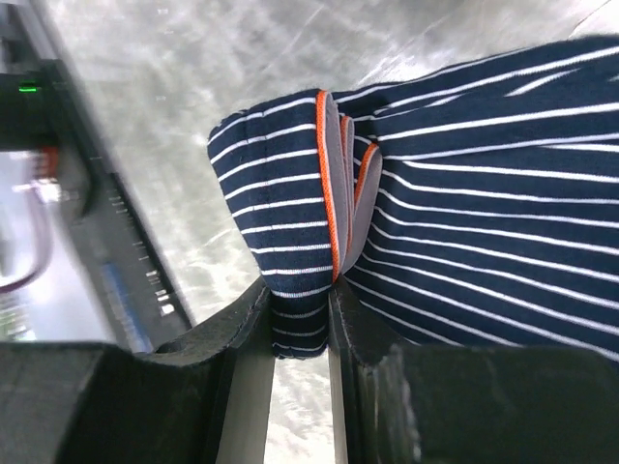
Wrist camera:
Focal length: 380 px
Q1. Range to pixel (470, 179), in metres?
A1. 0.106 m

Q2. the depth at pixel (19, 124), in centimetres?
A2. 30.1 cm

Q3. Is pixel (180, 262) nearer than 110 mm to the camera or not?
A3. nope

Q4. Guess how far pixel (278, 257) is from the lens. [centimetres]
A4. 11.4 cm

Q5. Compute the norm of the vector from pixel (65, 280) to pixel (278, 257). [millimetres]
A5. 395 mm

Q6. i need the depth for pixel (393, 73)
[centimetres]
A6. 12.3 cm

